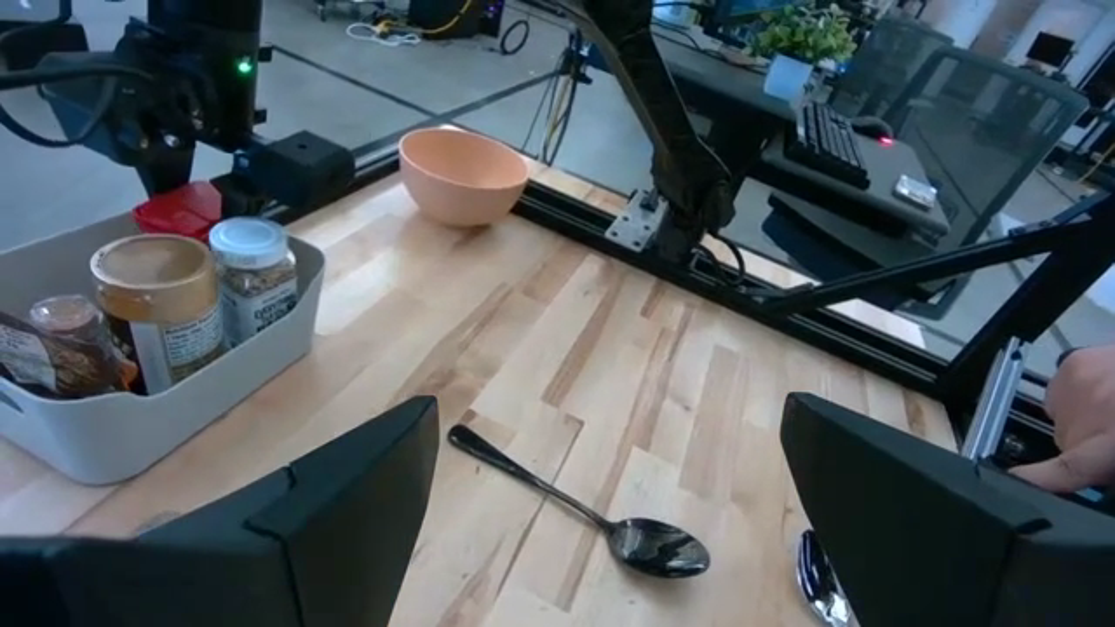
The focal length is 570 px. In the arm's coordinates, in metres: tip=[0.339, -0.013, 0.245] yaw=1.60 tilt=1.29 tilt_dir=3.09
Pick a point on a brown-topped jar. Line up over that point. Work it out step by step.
Brown-topped jar: at (155, 300)
Spot straight below the gripper: below the image
Error right in the image ≈ -0.199 m
Error up in the image ≈ 0.174 m
Image right, in the arm's axes = (cos(yaw), sin(yaw)) = (cos(1.60), sin(1.60)) = (-0.029, 1.000)
Image up, in the arm's axes = (-sin(yaw), cos(yaw)) = (-1.000, -0.029)
Move = error right × image right + error up × image up = -0.199 × (-0.029, 1.000) + 0.174 × (-1.000, -0.029) = (-0.168, -0.204) m
Goal = tip + move = (0.339, -0.013) + (-0.168, -0.204) = (0.171, -0.217) m
Distance to move = √((-0.168)² + (-0.204)²) = 0.264 m
Lined up to begin with (within 0.02 m)? 0.264 ≥ 0.02, so no
